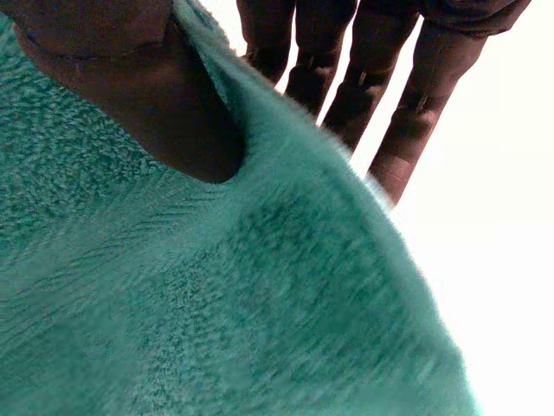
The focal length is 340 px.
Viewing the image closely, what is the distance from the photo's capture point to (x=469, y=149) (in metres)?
0.624
